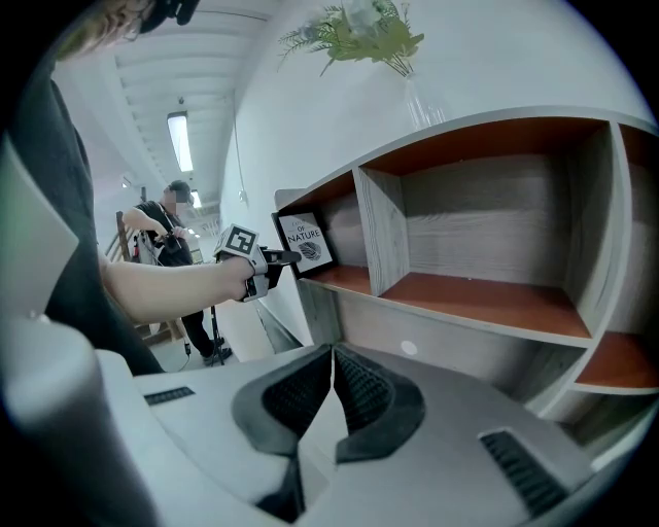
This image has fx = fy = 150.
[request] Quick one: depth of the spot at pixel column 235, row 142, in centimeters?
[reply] Depth: 112.2 cm.
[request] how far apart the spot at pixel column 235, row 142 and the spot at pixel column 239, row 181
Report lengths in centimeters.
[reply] About 40.6 cm apart.
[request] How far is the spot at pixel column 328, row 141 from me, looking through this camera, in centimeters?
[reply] 38.0 cm, roughly.
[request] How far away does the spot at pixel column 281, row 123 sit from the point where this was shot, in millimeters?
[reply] Somewhere near 520 mm.
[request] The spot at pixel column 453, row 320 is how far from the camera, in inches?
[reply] Maybe 6.2 in.
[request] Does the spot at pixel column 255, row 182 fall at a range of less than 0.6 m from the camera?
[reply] no
